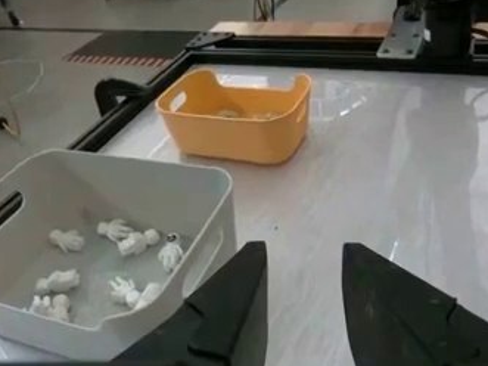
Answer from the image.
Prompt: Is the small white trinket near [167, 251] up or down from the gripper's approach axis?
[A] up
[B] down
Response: B

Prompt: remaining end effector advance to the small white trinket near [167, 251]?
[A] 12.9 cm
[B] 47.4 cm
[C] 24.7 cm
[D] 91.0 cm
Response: C

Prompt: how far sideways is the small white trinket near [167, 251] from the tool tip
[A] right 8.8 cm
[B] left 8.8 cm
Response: B

